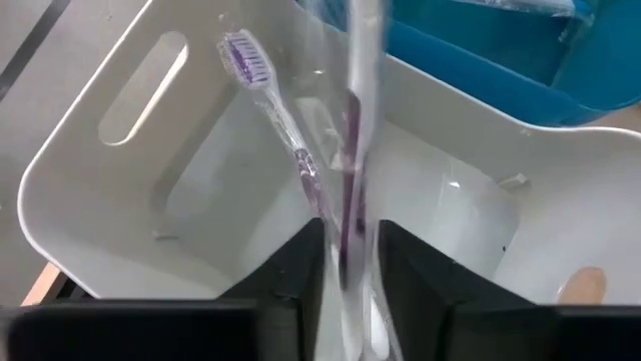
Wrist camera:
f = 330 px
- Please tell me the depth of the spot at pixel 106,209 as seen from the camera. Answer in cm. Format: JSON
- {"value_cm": 14.7}
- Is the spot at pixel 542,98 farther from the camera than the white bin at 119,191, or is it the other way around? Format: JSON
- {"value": "white bin at 119,191"}
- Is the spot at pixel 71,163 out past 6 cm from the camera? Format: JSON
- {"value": true}
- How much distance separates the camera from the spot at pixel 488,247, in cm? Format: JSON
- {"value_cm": 17.6}
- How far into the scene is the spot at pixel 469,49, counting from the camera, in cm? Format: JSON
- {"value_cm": 19.8}
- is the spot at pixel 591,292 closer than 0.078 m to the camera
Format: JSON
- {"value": false}
